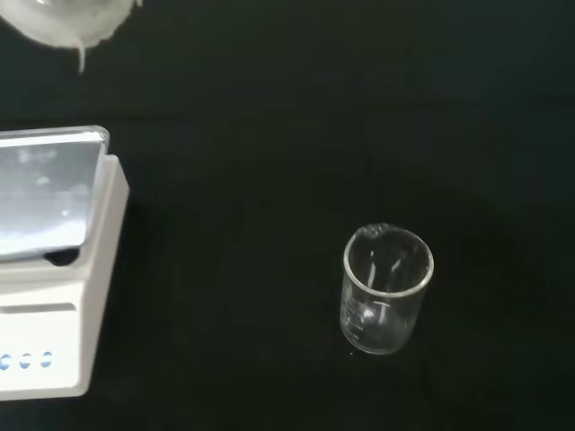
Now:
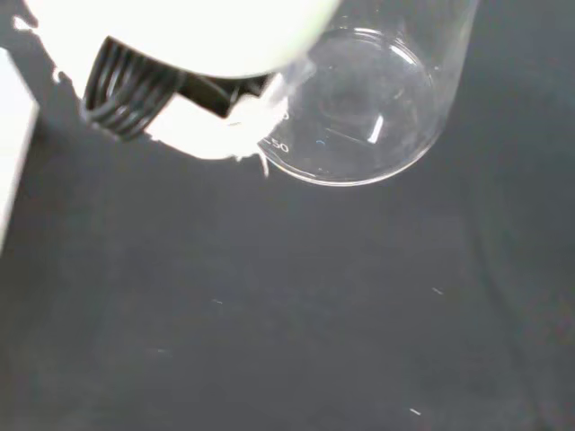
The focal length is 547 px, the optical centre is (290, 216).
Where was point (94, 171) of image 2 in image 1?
[162, 224]
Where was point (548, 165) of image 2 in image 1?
[439, 217]
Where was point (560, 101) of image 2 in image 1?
[450, 177]
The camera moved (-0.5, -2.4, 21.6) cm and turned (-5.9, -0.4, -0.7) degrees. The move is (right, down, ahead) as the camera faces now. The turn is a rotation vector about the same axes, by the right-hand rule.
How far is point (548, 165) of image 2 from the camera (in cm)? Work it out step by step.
Match in image 1: (439, 217)
Lens distortion: small
With the camera's turn undone = (439, 217) rotated by (5.9, 0.4, 0.7) degrees = (444, 162)
Disparity in x = 444 - 548 = -104 px
Pixels from centre = 444 - 290 = 154 px
Depth = (focal length * move right - pixels from centre * move ahead) / disparity = (547 * (-0.5) - 154 * 21.6) / (-104) = (-273.5 - 3326.4) / (-104) = -3599.9 / (-104) = 34.6 cm
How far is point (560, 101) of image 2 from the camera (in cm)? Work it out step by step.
Match in image 1: (450, 177)
Lens distortion: small
With the camera's turn undone = (450, 177) rotated by (5.9, 0.4, 0.7) degrees = (457, 122)
Disparity in x = 457 - 560 = -103 px
Pixels from centre = 457 - 290 = 167 px
Depth = (focal length * move right - pixels from centre * move ahead) / disparity = (547 * (-0.5) - 167 * 21.6) / (-103) = (-273.5 - 3607.2) / (-103) = -3880.7 / (-103) = 37.7 cm
